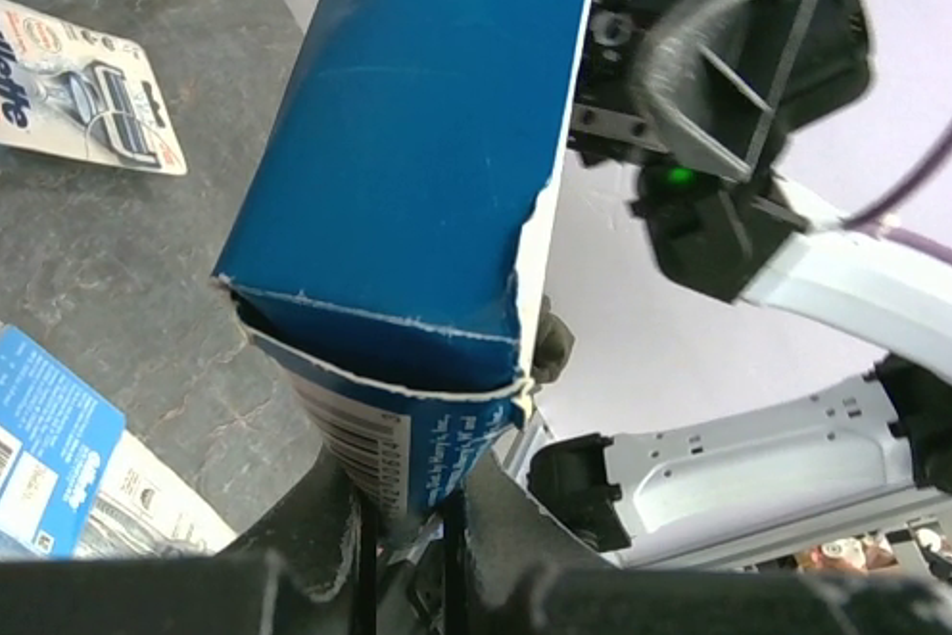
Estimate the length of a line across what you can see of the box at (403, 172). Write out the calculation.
Physical size ≈ 3.0 cm
Edge pixels: (267, 151), (555, 197)
Size in the image = √((555 − 267)² + (197 − 151)²) = 292 px
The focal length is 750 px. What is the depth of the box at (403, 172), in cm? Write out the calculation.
Distance from the camera = focal length × physical size ÷ size in the image = 750 × 3.0 ÷ 292 = 7.7 cm
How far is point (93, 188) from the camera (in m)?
0.46
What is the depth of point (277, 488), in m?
0.48
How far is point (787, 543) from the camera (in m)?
0.81
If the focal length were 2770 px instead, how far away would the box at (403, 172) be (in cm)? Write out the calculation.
Distance from the camera = focal length × physical size ÷ size in the image = 2770 × 3.0 ÷ 292 = 28.5 cm
